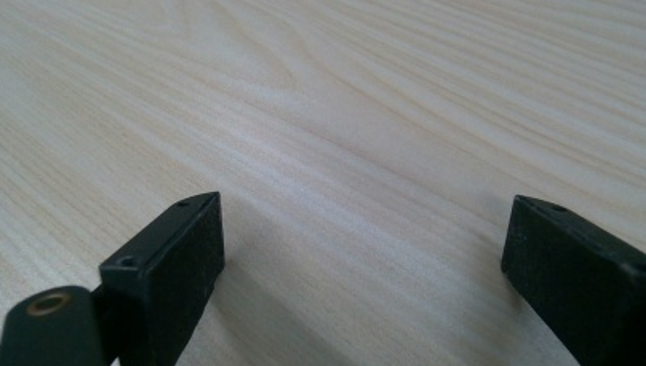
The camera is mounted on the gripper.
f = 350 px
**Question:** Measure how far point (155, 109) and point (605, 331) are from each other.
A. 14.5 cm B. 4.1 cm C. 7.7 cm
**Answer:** A.

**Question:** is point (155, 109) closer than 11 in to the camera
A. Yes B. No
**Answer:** A.

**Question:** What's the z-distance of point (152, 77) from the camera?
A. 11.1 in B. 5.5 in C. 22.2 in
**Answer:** B.

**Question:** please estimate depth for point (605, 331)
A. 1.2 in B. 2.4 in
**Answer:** B.

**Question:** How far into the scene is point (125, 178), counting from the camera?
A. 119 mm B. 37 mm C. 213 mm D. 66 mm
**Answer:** A.

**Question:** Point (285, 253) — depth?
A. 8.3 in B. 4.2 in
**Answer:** B.

